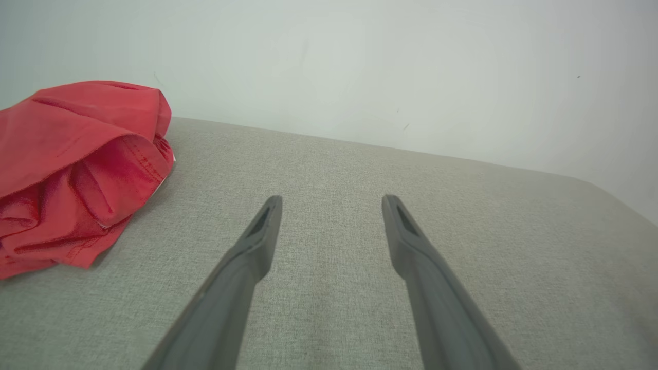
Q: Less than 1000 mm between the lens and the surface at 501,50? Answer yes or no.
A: Yes.
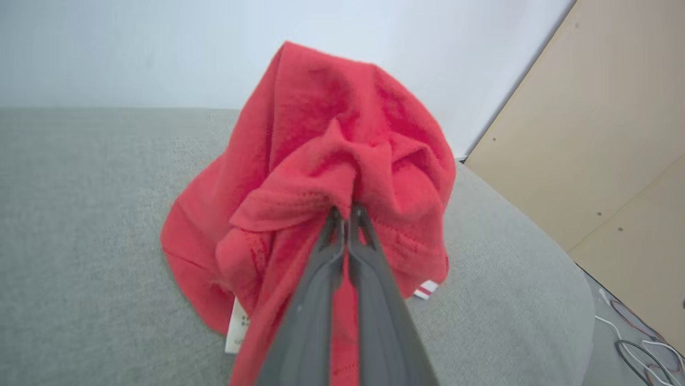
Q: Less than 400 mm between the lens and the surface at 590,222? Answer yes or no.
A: No.
